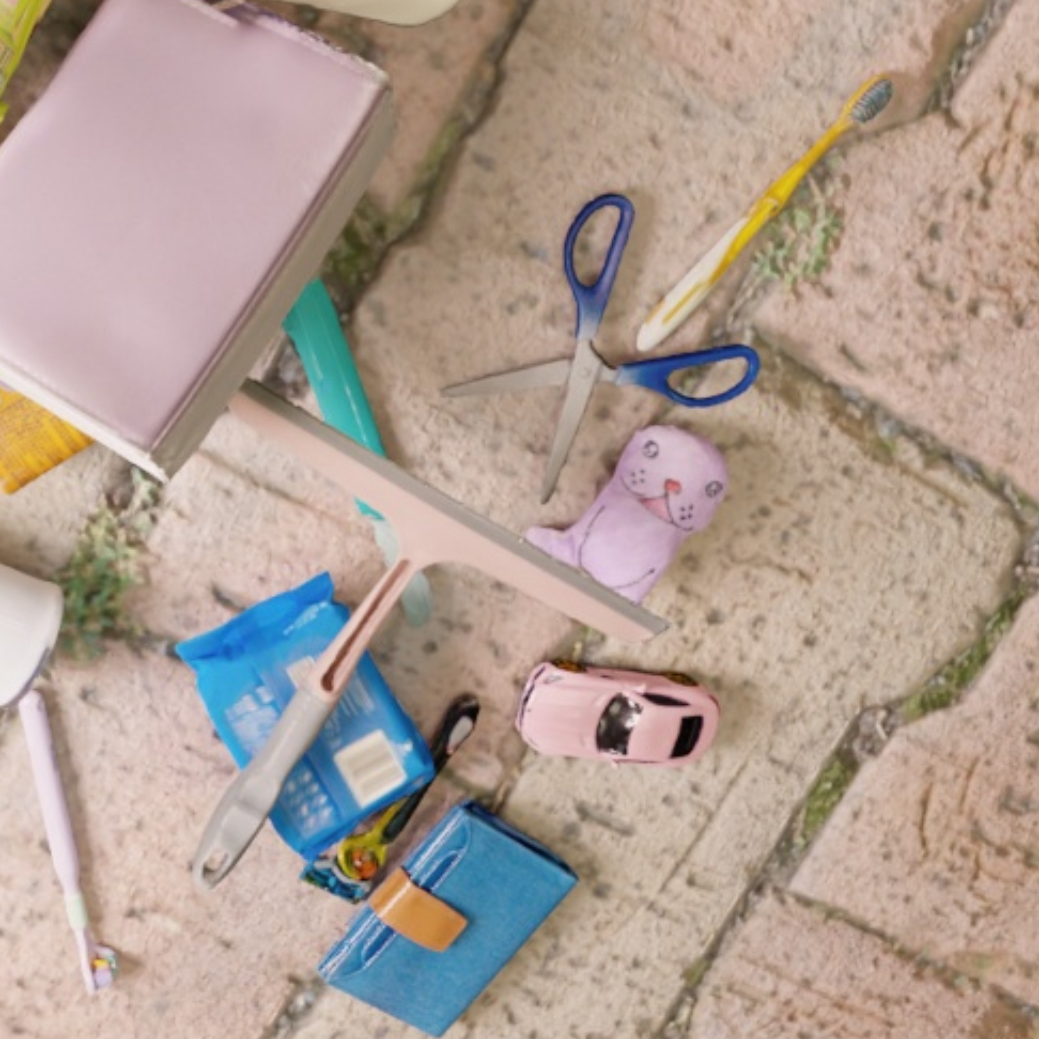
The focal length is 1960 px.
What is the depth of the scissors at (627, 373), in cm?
102.7
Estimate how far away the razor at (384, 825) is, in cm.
110.4
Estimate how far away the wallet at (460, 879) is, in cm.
113.5
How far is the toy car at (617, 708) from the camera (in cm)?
111.4
